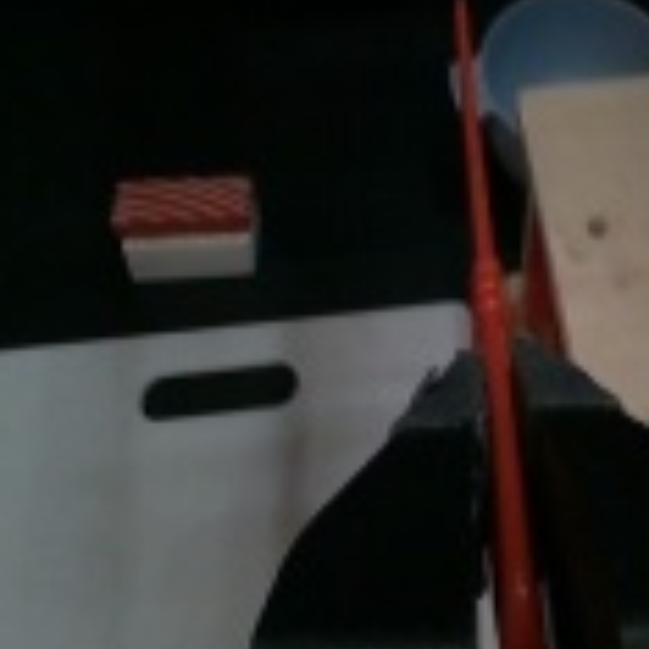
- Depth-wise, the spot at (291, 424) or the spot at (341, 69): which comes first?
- The spot at (291, 424).
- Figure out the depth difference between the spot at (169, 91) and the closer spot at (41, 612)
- 17.8 cm.
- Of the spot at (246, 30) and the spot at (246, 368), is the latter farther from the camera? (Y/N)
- N.
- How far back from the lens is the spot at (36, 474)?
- 45.2 cm.
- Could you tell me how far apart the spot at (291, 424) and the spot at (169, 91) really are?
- 22.4 cm.
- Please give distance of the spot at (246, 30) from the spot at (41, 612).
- 33.4 cm.
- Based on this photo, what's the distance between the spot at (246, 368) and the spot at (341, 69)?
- 19.9 cm.
